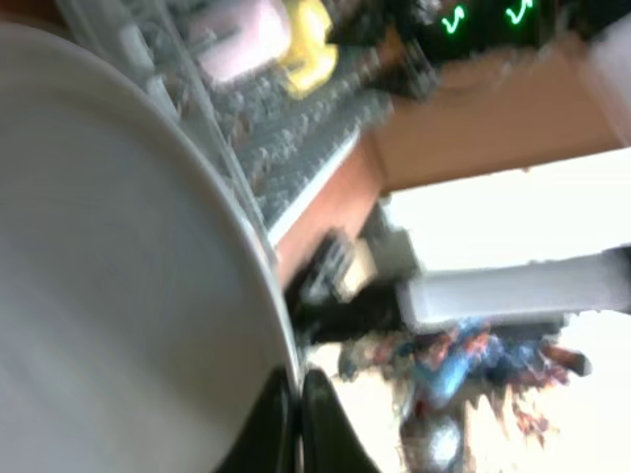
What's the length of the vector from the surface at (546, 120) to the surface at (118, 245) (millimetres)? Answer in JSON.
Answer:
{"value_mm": 956}
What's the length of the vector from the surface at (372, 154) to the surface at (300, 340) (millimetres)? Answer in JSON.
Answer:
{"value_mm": 564}
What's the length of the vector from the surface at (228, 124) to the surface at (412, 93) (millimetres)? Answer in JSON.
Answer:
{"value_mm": 215}
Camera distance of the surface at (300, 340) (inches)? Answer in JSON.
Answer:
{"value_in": 21.5}
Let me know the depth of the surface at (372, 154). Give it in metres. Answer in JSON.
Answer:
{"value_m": 0.983}
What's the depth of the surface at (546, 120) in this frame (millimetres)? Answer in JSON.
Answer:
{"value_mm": 882}
